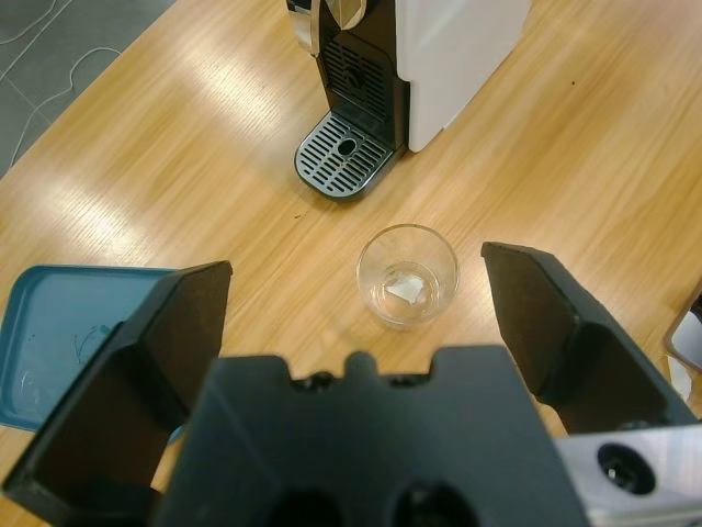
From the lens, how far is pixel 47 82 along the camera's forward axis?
1.532 m

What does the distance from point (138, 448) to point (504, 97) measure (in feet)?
1.338

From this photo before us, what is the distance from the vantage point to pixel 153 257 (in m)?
0.350

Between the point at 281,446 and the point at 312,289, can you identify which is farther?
the point at 312,289

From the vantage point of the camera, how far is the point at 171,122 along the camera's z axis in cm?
38.8

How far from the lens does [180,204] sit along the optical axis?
0.361m

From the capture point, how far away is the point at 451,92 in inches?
11.69

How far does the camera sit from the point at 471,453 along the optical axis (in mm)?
43

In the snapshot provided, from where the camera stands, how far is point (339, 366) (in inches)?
11.79

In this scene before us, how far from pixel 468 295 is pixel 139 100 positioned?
45.7 cm

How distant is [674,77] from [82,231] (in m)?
0.661

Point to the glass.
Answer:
(407, 276)

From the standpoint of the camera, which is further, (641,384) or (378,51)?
(378,51)

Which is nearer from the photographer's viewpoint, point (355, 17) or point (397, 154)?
point (355, 17)

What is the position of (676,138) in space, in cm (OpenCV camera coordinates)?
(30.9, -14.1, 30.6)

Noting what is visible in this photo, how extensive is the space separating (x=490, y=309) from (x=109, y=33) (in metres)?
2.231

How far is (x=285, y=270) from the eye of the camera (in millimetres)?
328

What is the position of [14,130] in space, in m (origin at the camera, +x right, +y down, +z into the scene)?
(-1.643, -0.739, 1.487)
